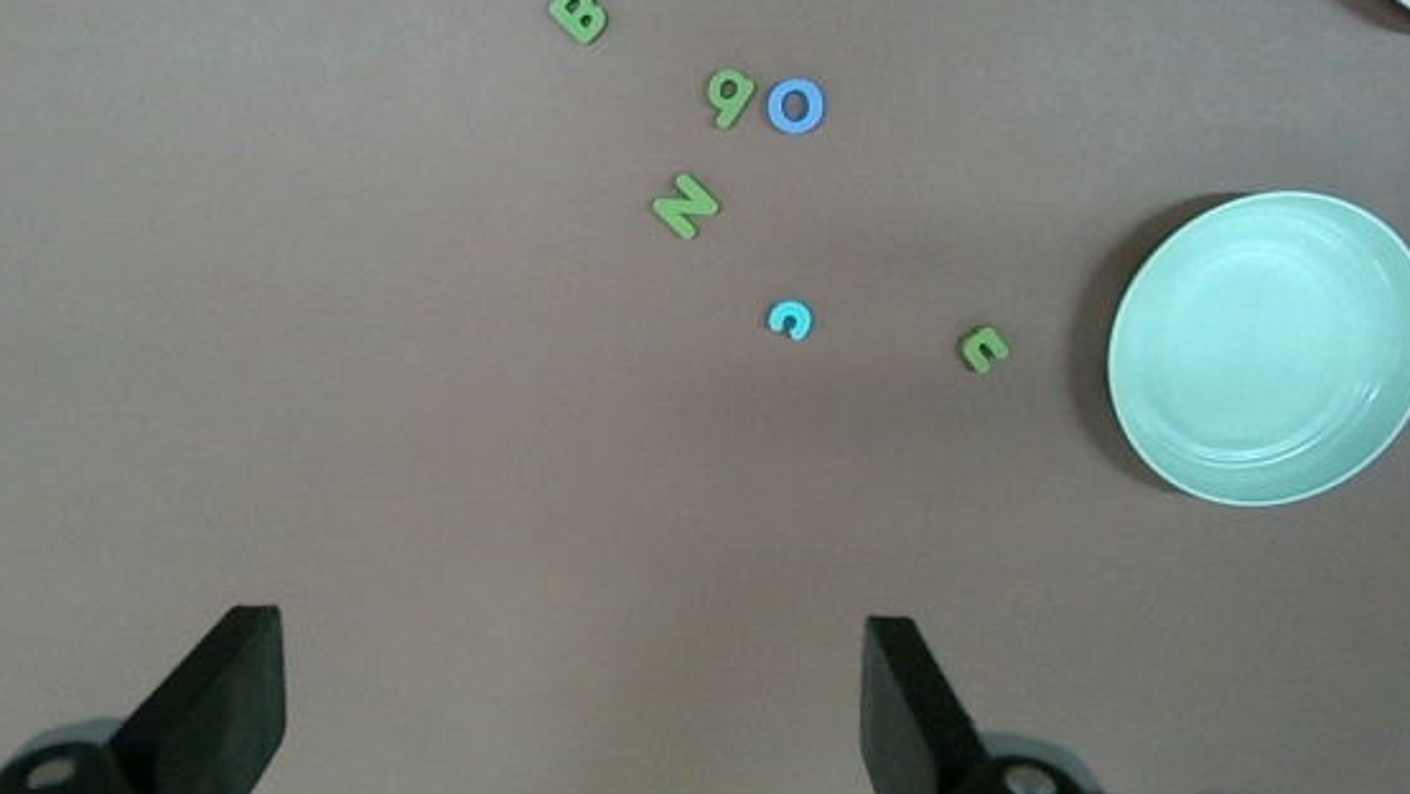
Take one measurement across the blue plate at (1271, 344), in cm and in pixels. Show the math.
Real span ≈ 19.6 cm
Edges: (1272, 194), (1272, 502)
Span in the image = 502 − 194 = 308 px
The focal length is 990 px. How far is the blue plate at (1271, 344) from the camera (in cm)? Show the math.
Depth = focal length × real span / span in the image = 990 × 19.6 / 308 = 63.0 cm
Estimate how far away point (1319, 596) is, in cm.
65.7
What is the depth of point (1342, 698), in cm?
66.9
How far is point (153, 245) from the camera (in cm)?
61.8
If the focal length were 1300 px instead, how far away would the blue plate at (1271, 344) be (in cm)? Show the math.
Depth = focal length × real span / span in the image = 1300 × 19.6 / 308 = 82.7 cm
